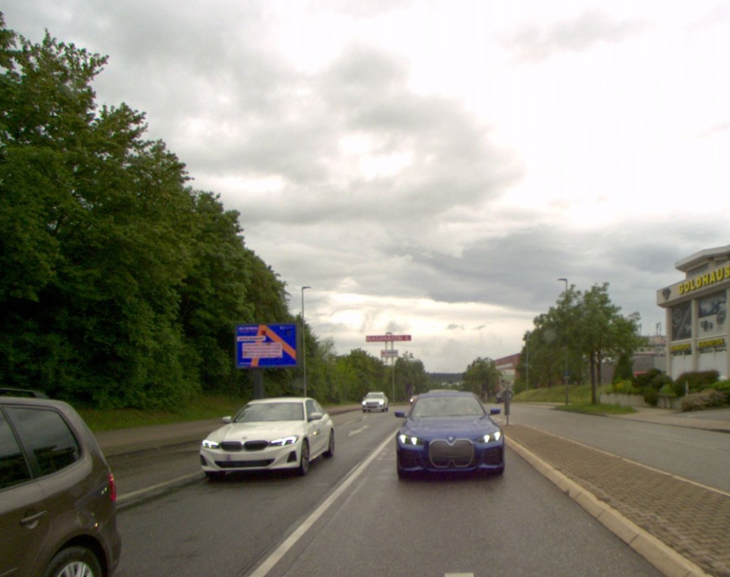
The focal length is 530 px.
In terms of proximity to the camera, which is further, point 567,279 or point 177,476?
point 567,279

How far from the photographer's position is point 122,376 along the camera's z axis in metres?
28.3

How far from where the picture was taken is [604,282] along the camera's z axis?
118 ft

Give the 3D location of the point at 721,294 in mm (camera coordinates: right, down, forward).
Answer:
(28265, 324, 39766)

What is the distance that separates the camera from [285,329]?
1311 inches

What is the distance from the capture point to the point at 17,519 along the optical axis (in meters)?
3.03

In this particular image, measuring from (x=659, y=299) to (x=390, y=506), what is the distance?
166 feet

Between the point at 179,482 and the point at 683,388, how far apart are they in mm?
34289

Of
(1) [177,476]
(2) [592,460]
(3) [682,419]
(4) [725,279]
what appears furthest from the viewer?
(4) [725,279]

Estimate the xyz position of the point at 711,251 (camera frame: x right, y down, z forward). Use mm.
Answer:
(28963, -3216, 42616)

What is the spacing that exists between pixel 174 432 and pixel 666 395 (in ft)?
109

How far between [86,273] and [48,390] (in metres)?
5.04

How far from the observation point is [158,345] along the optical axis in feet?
88.4

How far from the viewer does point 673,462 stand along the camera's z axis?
9.65 metres

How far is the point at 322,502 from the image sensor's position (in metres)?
7.62

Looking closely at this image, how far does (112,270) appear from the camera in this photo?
27700mm

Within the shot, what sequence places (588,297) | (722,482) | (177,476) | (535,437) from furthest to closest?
1. (588,297)
2. (535,437)
3. (177,476)
4. (722,482)

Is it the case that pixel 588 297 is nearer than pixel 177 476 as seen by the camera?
No

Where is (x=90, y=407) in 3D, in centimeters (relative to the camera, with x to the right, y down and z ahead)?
(-1274, 575, 2638)

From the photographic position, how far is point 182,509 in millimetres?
7784

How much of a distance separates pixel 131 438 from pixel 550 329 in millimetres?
25854

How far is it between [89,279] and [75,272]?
0.67 m

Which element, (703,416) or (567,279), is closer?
(703,416)
